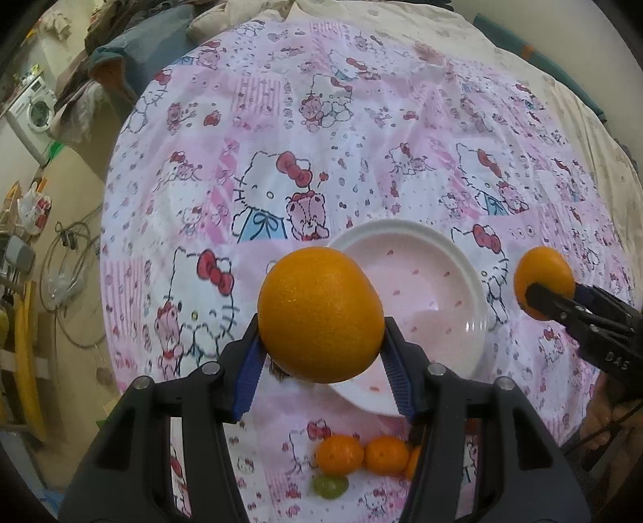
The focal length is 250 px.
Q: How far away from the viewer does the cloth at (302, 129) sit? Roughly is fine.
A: around 33 centimetres
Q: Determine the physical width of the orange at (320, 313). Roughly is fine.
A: around 5 centimetres
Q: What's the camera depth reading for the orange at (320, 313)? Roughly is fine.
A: around 9 centimetres
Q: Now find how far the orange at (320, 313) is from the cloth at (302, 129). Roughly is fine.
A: around 32 centimetres
